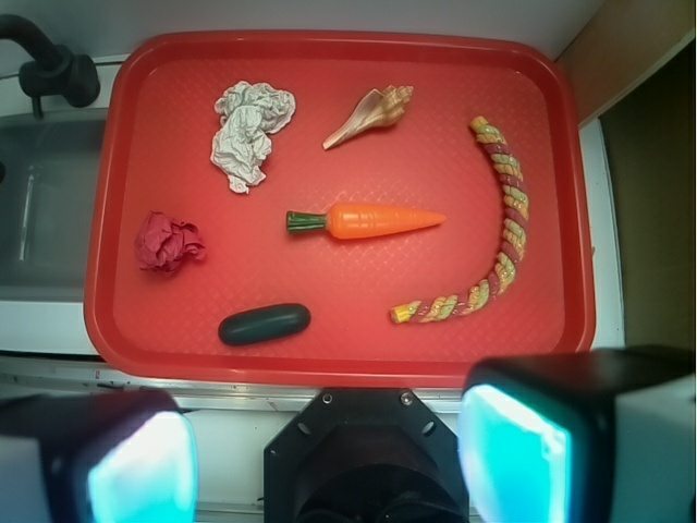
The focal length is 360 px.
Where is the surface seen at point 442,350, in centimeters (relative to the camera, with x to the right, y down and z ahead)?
(8.7, 6.5, 27.8)

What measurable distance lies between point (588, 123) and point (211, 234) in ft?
1.121

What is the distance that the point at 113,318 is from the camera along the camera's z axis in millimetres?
278

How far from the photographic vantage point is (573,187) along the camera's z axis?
28.5cm

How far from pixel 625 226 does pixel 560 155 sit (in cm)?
8.3

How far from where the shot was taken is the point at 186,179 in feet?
0.967

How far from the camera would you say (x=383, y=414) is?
0.848 feet

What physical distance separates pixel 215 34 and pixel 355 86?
13.1 cm

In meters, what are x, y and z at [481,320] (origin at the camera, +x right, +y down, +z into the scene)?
(0.119, 0.043, 0.281)

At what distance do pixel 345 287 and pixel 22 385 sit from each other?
0.284 m

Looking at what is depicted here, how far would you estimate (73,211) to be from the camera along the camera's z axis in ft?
0.969

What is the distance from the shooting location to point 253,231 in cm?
28.9

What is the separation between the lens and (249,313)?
0.266 m

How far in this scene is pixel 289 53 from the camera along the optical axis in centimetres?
30.5

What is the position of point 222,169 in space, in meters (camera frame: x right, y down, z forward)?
(-0.088, -0.079, 0.290)

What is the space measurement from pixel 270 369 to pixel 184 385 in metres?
0.073

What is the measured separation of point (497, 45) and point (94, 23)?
0.355m

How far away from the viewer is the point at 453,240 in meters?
0.289
